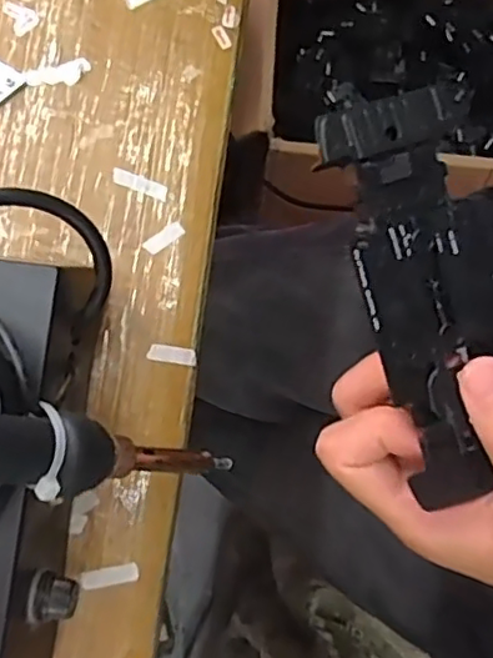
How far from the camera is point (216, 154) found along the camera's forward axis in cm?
28.1

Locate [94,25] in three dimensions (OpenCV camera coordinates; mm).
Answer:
(-63, -126, 277)

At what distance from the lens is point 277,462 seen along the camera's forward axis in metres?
0.505

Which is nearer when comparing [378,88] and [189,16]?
[189,16]

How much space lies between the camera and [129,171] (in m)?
0.274

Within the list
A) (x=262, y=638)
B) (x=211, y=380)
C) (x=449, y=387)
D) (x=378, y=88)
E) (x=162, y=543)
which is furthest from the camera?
(x=378, y=88)

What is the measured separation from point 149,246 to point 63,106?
6.7 centimetres

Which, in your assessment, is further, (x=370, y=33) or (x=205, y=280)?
(x=370, y=33)

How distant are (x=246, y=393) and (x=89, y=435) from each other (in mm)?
297

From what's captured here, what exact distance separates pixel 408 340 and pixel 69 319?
0.368 feet

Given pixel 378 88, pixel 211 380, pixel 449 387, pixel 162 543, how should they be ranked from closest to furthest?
pixel 449 387 → pixel 162 543 → pixel 211 380 → pixel 378 88

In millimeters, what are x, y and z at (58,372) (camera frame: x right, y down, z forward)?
(-63, 14, 232)

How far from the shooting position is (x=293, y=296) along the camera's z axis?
0.485m

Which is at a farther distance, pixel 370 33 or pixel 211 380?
pixel 370 33

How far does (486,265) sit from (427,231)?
0.023 meters

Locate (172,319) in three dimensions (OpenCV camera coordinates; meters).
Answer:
(-0.029, -0.005, 0.271)

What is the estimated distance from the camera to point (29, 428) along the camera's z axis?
18.8 cm

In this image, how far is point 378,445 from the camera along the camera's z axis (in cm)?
23.5

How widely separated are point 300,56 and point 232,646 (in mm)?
790

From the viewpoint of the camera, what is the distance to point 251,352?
0.484m

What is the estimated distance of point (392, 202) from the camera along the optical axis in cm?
21.5

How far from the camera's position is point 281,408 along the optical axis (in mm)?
499

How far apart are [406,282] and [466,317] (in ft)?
0.074
